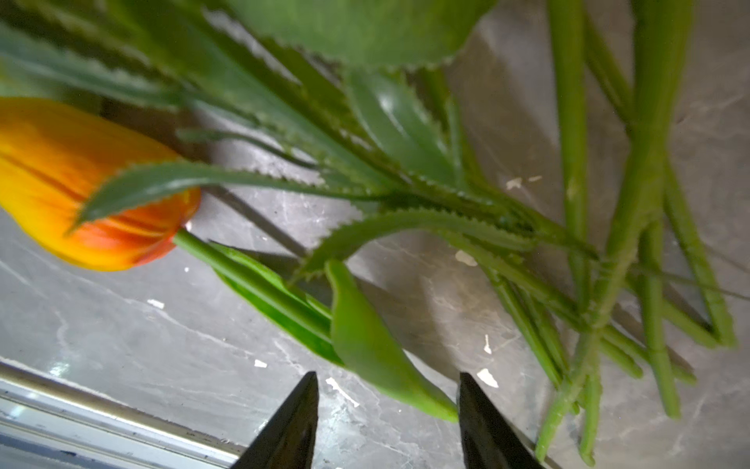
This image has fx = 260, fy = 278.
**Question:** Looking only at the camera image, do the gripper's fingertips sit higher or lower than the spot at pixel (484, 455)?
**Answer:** higher

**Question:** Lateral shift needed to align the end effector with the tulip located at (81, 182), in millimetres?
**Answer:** left 65

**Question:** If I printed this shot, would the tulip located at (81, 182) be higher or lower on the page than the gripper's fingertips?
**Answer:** higher

